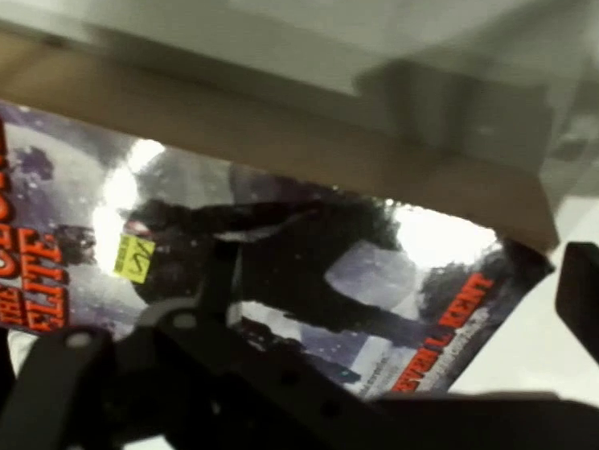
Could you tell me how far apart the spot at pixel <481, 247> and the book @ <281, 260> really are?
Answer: That's roughly 0.05 m.
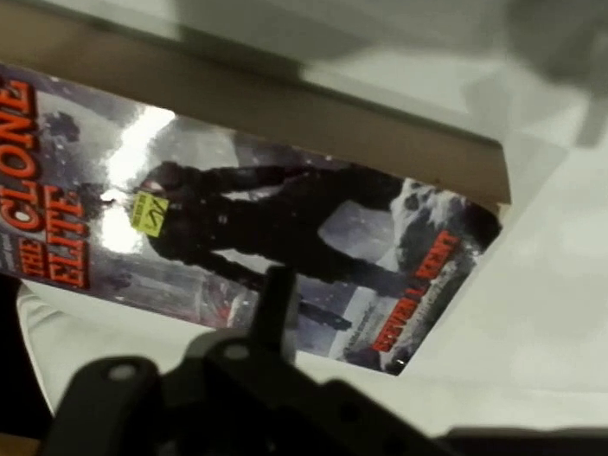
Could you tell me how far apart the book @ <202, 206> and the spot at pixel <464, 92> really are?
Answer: That's roughly 0.09 m.
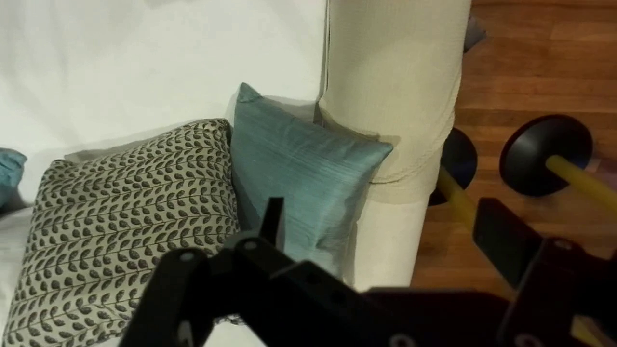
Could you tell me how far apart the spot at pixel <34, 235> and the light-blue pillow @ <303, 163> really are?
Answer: That's roughly 0.48 m.
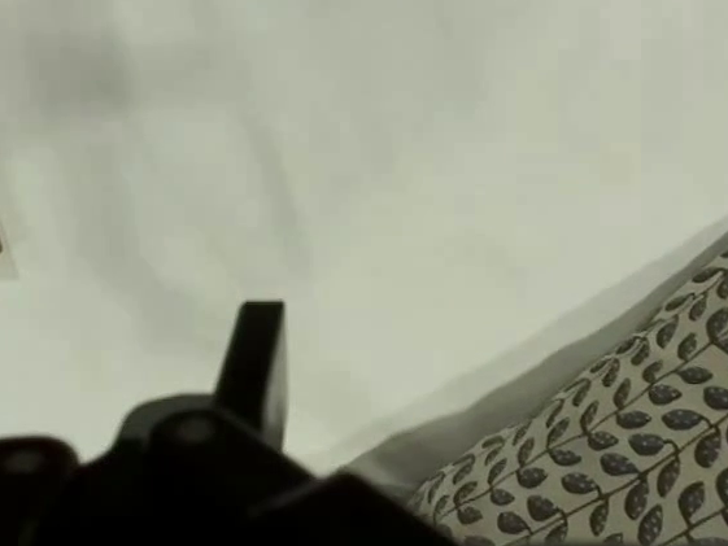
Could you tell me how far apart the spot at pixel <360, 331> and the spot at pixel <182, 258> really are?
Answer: That's roughly 0.12 m.
